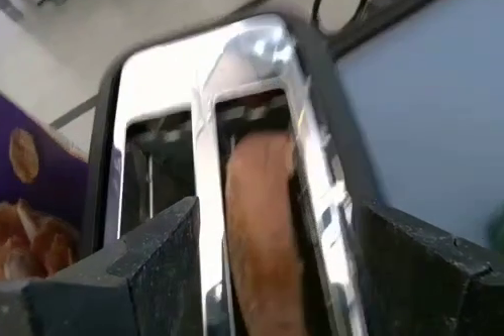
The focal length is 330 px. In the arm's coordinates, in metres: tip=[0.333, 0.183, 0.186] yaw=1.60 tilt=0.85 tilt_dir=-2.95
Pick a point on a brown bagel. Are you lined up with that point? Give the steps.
Brown bagel: at (263, 210)
Going straight down, the gripper lands at: (282, 219)
Gap right in the picture ≈ -0.006 m
Gap up in the picture ≈ 0.004 m
Picture right, in the arm's axes = (cos(yaw), sin(yaw)) = (cos(1.60), sin(1.60)) = (-0.029, 1.000)
Picture up, in the arm's axes = (-sin(yaw), cos(yaw)) = (-1.000, -0.029)
Move = gap right × picture right + gap up × picture up = -0.006 × (-0.029, 1.000) + 0.004 × (-1.000, -0.029) = (-0.004, -0.006) m
Goal = tip + move = (0.333, 0.183) + (-0.004, -0.006) = (0.329, 0.177) m
Distance to move = √((-0.004)² + (-0.006)²) = 0.007 m
Lined up (within 0.02 m)? 0.007 < 0.02, so yes
